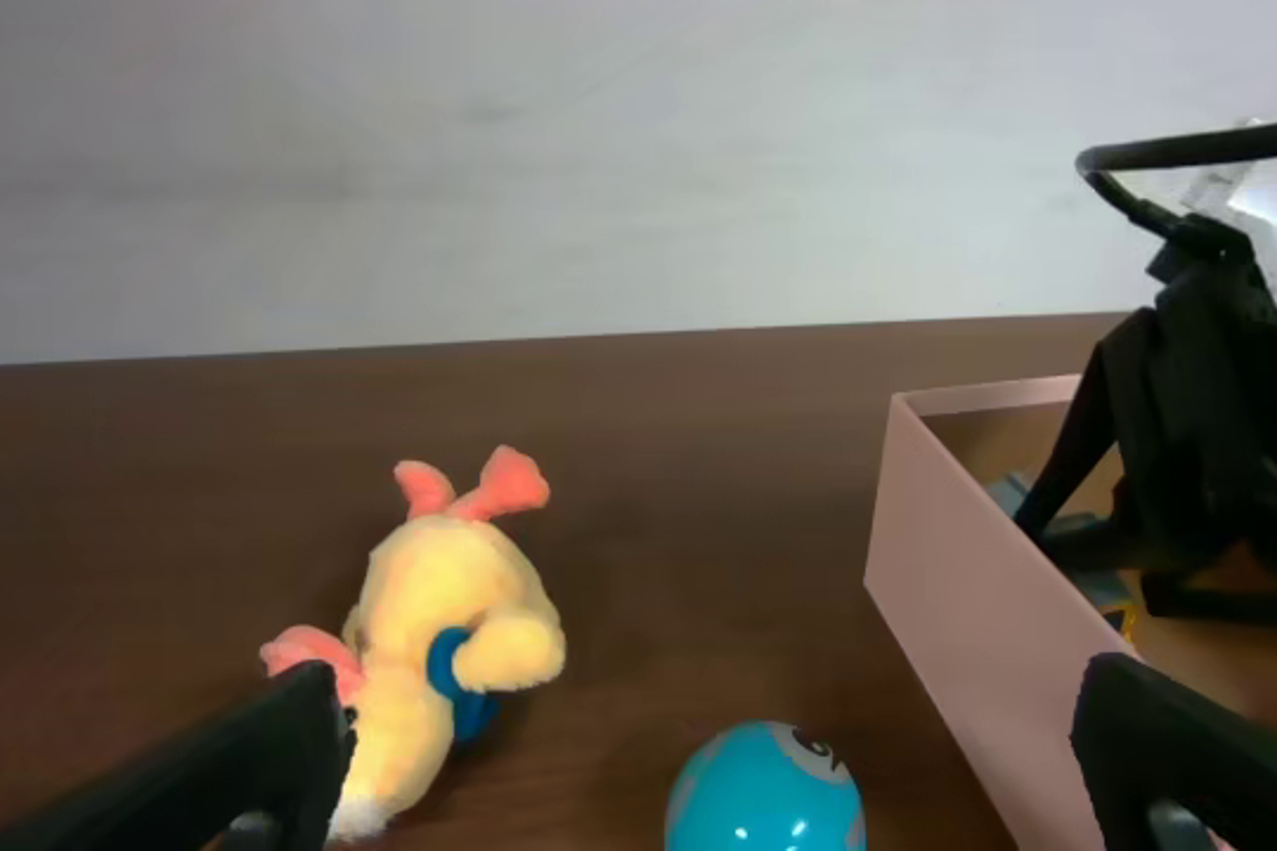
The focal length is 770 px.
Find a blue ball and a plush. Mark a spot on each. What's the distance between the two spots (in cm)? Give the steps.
Blue ball: pixel (767, 793), depth ≈ 20.7 cm
Plush: pixel (450, 639), depth ≈ 26.5 cm
Difference across the image ≈ 10.9 cm
Depth difference = 26.5 − 20.7 = 5.8 cm
Total distance = √(difference across the image² + depth difference²) = √(10.9² + 5.8²) = 12.3 cm
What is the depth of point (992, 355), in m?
0.60
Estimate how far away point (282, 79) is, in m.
0.51
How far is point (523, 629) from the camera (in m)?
0.27
